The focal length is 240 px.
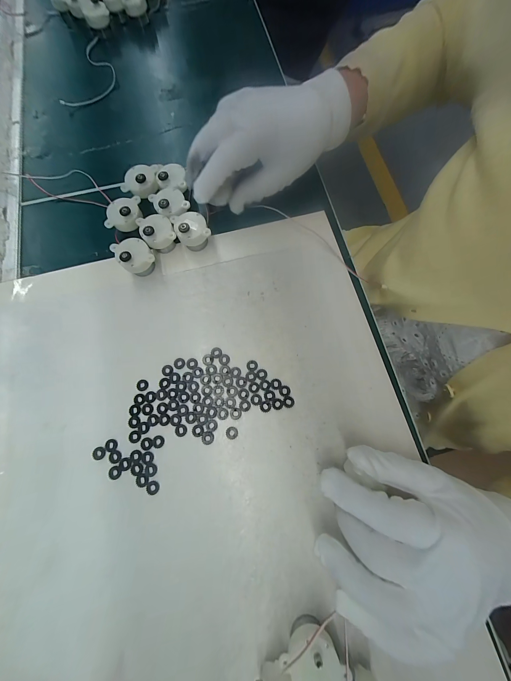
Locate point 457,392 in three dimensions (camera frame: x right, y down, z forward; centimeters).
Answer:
(18.0, 4.7, 21.5)

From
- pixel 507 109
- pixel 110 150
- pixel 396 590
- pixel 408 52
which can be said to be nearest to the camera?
pixel 396 590

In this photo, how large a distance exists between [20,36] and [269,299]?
0.555 m

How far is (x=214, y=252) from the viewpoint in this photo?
0.263m

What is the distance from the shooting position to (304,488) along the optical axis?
0.204 metres

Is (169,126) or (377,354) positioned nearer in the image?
(377,354)

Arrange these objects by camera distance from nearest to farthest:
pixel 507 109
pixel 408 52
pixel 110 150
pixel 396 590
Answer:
pixel 396 590, pixel 507 109, pixel 408 52, pixel 110 150

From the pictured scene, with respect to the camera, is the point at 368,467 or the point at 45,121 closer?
the point at 368,467

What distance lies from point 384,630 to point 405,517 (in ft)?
0.214

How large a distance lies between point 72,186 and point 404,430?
431mm

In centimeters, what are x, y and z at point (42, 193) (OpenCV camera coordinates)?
(-24.9, -17.1, 28.1)

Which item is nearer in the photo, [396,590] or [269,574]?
[396,590]

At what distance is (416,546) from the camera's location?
0.473 feet

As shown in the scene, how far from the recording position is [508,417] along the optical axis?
0.589ft

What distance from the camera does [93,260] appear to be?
0.262 m

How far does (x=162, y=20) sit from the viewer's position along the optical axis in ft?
1.191

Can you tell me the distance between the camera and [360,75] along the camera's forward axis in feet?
0.727

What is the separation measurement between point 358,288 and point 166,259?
205mm

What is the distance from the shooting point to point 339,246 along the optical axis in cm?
26.3

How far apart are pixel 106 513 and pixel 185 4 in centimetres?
68.3

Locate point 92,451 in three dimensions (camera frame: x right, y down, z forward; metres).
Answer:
(-0.143, 0.098, 0.213)

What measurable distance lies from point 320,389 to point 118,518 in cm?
20.4

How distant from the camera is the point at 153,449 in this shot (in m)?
0.213
